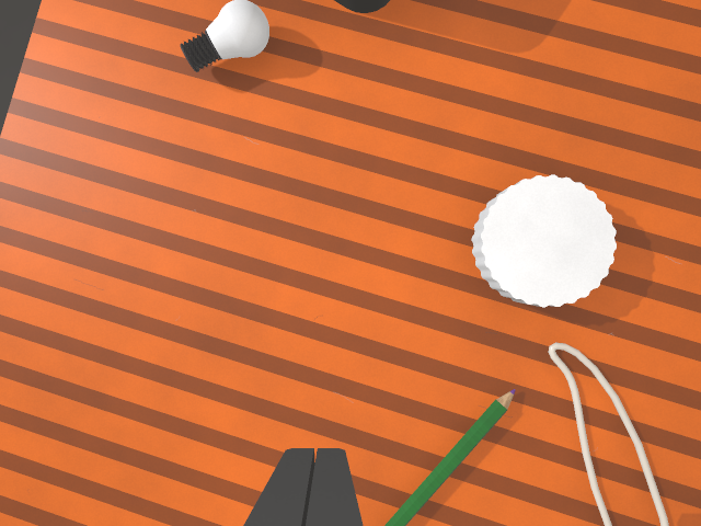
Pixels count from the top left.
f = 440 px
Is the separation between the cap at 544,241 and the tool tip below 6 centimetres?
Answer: no
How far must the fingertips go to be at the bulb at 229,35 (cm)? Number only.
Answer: 17.9
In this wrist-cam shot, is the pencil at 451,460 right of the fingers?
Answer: yes
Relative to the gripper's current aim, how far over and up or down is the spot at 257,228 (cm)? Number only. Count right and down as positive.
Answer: (-3.9, -3.6)
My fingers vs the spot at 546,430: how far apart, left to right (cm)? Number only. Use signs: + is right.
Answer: +9.7
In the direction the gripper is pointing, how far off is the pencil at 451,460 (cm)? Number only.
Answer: 8.3
